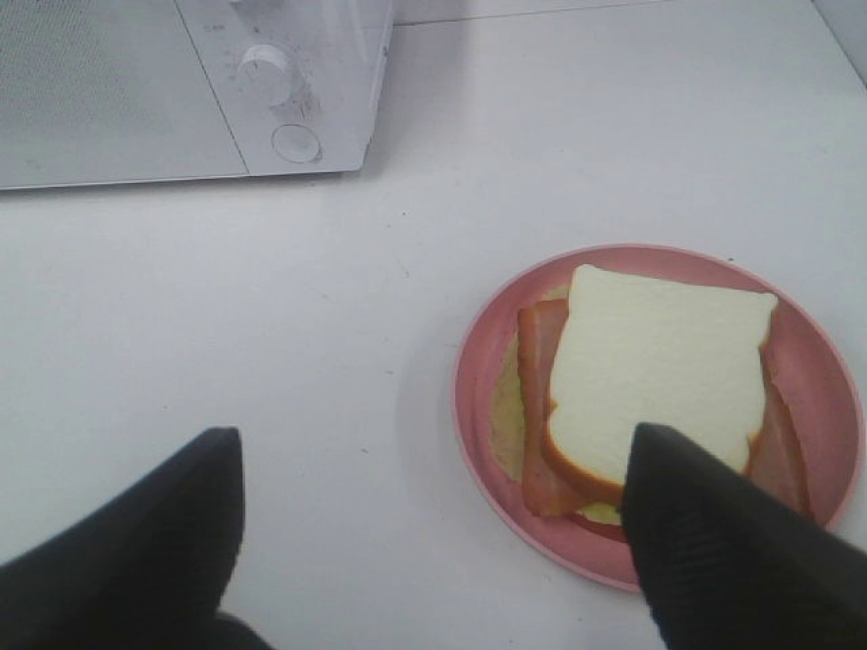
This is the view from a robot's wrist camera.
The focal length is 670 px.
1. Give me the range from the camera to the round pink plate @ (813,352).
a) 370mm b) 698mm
a
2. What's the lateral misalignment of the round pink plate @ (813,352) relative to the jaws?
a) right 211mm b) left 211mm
a
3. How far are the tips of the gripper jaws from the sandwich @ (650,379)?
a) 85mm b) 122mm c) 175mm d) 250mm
d
